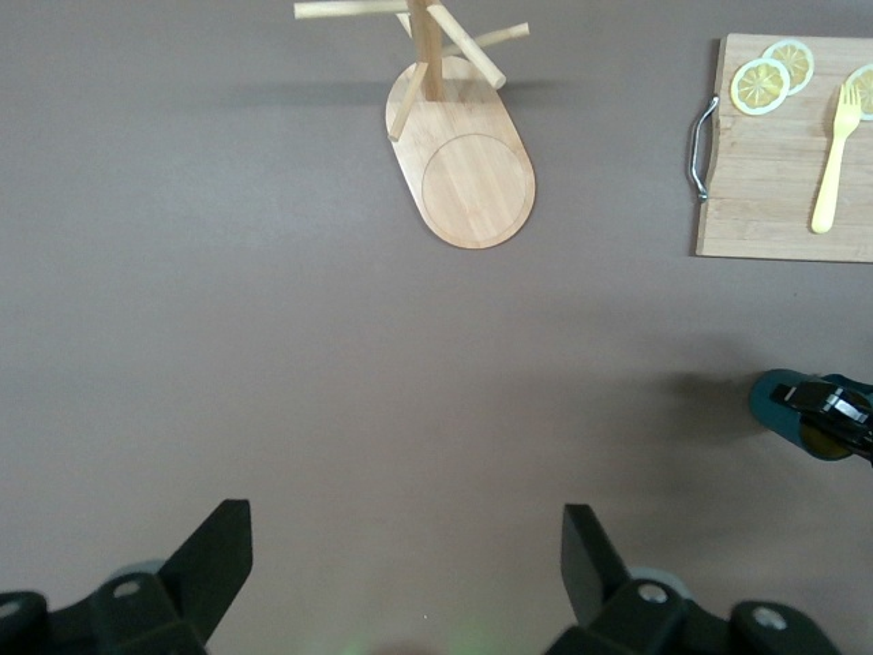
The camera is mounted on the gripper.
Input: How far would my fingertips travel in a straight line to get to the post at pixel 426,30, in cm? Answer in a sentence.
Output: The separation between the fingertips and the post at pixel 426,30 measures 37.4 cm.
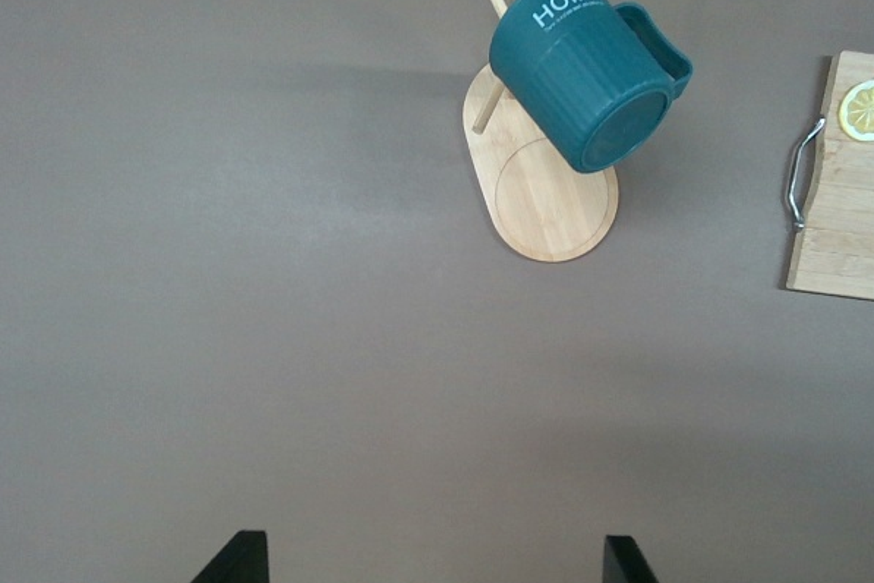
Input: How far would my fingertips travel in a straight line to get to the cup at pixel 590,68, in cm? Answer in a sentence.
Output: The separation between the fingertips and the cup at pixel 590,68 measures 29.1 cm.
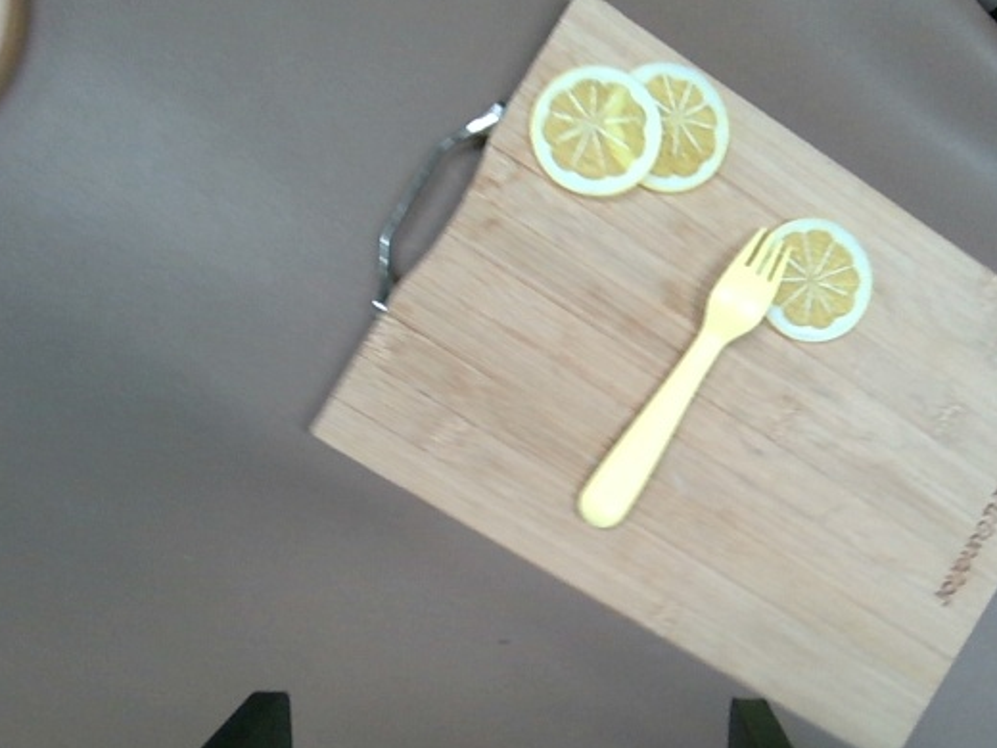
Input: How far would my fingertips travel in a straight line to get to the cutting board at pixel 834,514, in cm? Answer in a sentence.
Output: The separation between the fingertips and the cutting board at pixel 834,514 measures 24.8 cm.
